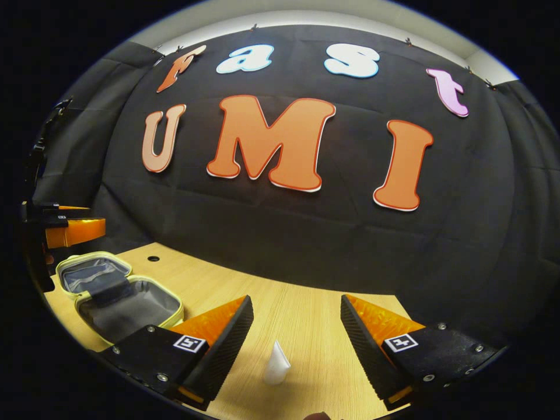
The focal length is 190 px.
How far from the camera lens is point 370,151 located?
447 millimetres

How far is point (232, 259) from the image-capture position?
630 millimetres

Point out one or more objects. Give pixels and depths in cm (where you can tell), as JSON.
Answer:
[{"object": "small suitcase", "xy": [121, 294]}, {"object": "white skin care tube", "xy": [276, 364]}, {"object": "wooden table", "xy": [293, 303], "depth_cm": 50.3}]

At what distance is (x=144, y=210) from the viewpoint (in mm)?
659

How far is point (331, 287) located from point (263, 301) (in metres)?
0.251

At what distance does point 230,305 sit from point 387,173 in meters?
0.510

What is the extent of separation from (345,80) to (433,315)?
1.146 m

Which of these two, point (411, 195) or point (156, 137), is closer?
point (411, 195)

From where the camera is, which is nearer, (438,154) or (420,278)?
(438,154)

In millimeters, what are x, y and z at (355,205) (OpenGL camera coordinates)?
(210, 15, -489)

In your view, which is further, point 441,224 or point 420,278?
point 420,278

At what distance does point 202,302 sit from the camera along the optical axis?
0.436 metres

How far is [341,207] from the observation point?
49.9 cm

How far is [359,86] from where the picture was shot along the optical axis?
40.9cm

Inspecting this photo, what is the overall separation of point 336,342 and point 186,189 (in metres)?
0.689

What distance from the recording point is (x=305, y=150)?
1.562 ft

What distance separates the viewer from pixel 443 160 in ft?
1.284

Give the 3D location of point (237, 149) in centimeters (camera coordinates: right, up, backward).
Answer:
(-12.8, 20.1, -51.4)
